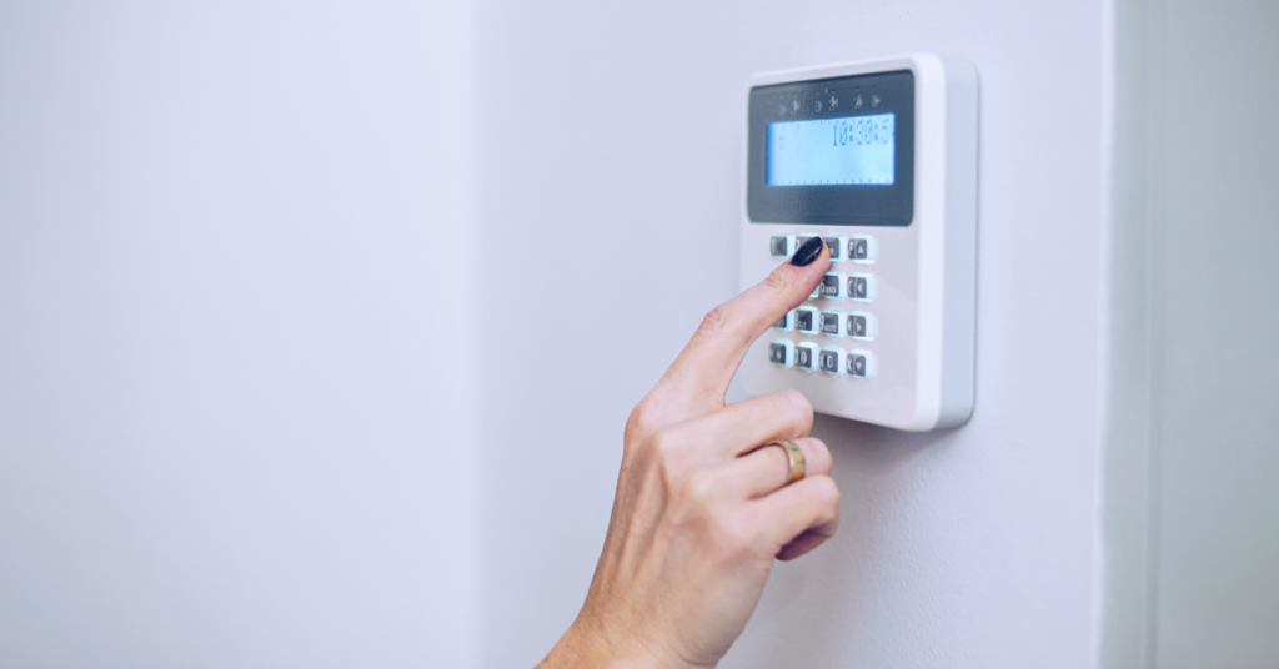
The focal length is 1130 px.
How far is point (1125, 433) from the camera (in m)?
0.42
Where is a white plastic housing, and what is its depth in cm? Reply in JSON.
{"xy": [898, 268], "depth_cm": 45.2}
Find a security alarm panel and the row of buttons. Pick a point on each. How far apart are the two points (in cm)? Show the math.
Security alarm panel: at (873, 236), depth ≈ 46.2 cm
Row of buttons: at (822, 358), depth ≈ 48.5 cm
Gap in the image plane ≈ 5.4 cm
Depth gap = 48.5 - 46.2 = 2.3 cm
Distance = √(gap in the image plane² + depth gap²) = √(5.4² + 2.3²) = 5.9 cm
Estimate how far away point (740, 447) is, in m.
0.47
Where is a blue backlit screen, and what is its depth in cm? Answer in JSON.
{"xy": [833, 151], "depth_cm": 48.4}
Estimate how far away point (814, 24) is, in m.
0.53
